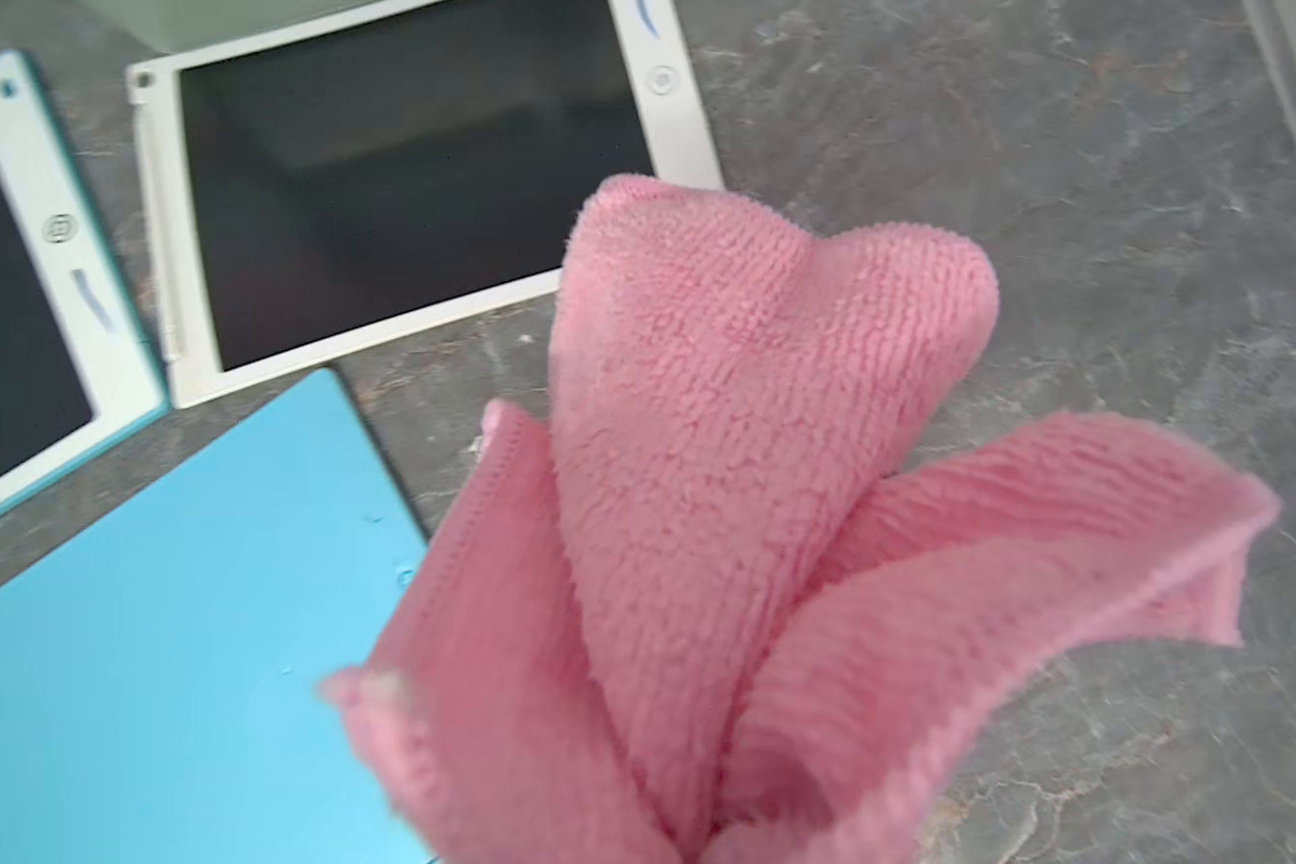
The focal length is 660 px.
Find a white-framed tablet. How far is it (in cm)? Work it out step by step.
Position in the image: (375, 154)
Opposite edges: (149, 238), (694, 85)
Size in pixels = sqrt((694 - 149)**2 + (238 - 85)**2) = 566 px
Actual size ~ 25.7 cm
Depth = focal length * actual size / size in pixels = 660 * 25.7 / 566 = 30.0 cm
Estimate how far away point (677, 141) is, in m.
0.30
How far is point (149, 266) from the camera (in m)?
0.30
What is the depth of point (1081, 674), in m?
0.27
